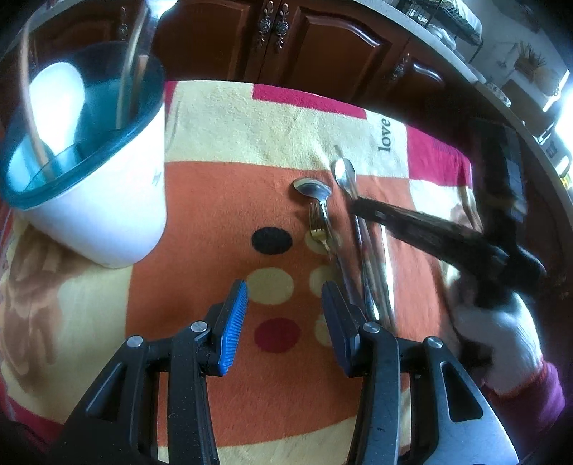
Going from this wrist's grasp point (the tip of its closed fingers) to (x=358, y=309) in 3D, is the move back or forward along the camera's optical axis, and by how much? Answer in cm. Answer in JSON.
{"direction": "back", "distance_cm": 3.7}

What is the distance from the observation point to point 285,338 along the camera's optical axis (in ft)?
0.520

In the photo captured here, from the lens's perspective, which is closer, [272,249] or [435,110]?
[272,249]

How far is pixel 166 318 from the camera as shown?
141 mm

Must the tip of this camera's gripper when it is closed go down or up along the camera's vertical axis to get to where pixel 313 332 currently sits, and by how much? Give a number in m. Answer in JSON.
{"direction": "down", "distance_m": 0.045}

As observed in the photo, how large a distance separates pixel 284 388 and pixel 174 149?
247mm

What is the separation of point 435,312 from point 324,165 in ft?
0.736

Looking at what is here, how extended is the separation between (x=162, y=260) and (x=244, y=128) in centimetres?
16.4

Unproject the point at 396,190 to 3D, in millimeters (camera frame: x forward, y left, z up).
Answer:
(282, -163, 63)

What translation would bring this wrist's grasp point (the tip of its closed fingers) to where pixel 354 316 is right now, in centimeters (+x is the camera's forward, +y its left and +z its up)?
(-4.2, -3.2, -0.1)

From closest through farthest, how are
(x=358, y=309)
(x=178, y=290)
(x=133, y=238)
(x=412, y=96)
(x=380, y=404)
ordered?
(x=380, y=404), (x=358, y=309), (x=133, y=238), (x=178, y=290), (x=412, y=96)

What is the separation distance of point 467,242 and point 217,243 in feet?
0.598

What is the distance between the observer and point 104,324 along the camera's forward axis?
0.120 metres

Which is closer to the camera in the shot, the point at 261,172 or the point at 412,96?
the point at 261,172

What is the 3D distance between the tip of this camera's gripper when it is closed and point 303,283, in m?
0.057

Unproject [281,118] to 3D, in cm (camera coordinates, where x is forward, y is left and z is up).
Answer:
(23.6, 0.2, 13.7)

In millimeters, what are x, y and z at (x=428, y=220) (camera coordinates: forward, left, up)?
(113, -88, 9)

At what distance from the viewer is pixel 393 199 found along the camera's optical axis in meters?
0.272

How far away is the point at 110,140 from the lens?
0.210 ft

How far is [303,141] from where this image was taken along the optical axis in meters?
0.248

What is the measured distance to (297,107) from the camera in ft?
0.784

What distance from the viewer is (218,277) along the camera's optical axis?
16.8 centimetres

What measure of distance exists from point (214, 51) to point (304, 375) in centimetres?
70.3

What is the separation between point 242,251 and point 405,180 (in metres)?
0.264

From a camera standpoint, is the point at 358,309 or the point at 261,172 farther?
the point at 261,172

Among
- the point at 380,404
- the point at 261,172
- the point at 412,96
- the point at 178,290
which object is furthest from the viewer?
the point at 412,96

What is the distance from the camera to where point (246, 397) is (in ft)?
0.421
